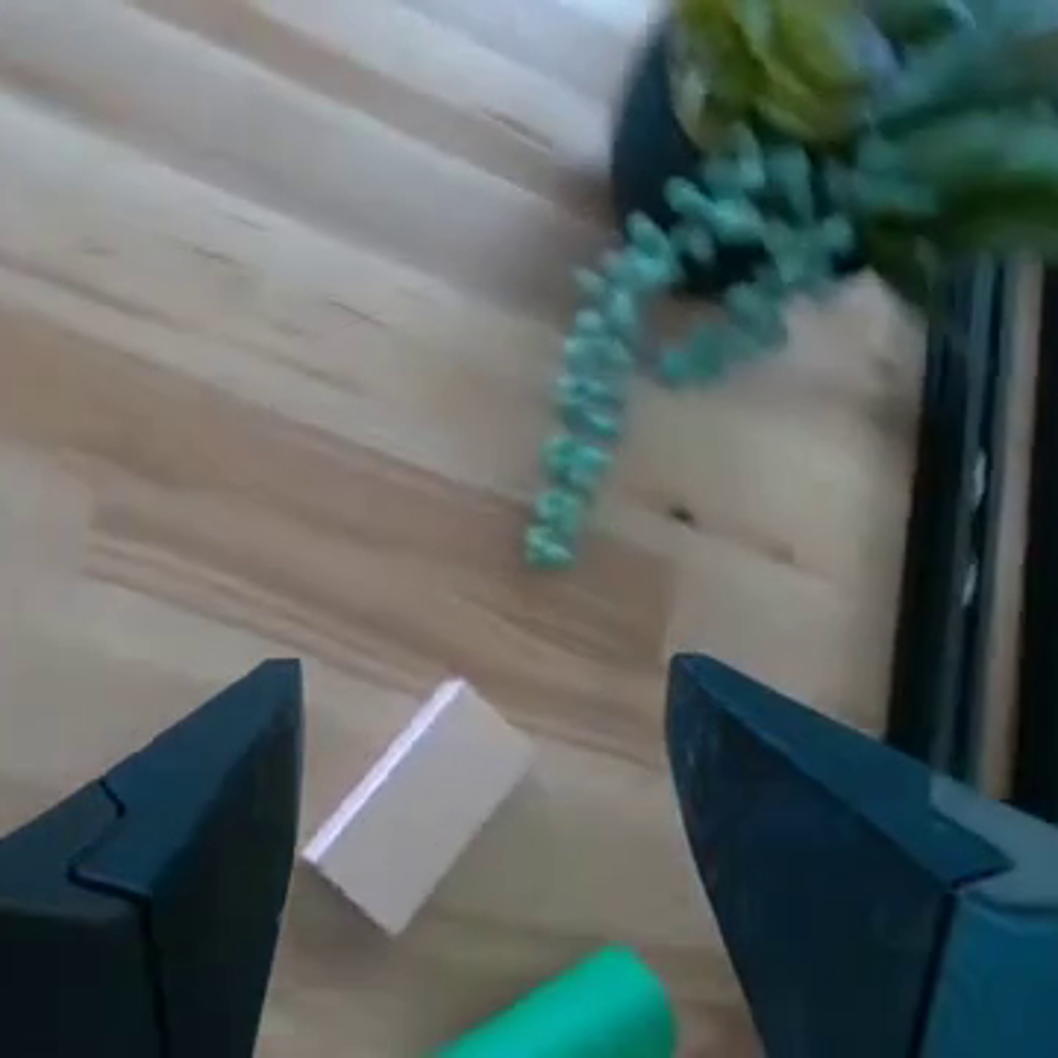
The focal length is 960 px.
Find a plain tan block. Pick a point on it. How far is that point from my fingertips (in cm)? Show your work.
Where the fingertips would meet: pixel (499, 691), depth ≈ 10.9 cm
Plain tan block: pixel (404, 824), depth ≈ 24.9 cm
Ahead = object depth - fingertip depth = 24.9 - 10.9 = 14.0 cm
Right of the fingertips ≈ -1.1 cm
Down from the fingertips ≈ 5.8 cm
Total distance = √(ahead² + right² + down²) = √(14.0² + (-1.1)² + 5.8²) = 15.2 cm
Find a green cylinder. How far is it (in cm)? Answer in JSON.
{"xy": [601, 1015], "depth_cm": 24.0}
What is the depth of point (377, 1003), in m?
0.25
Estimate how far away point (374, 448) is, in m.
0.28
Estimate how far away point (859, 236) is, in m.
0.26
